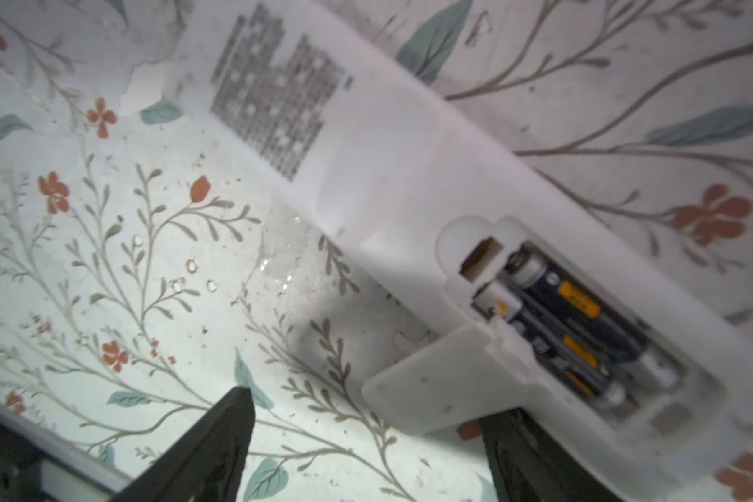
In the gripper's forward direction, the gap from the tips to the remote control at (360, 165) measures 1.4 cm.
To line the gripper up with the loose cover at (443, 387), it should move 2.2 cm right and 1.8 cm up.
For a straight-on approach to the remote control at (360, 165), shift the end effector 0.1 cm left and 7.1 cm up.
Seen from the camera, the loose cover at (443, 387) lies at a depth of 7.9 cm.
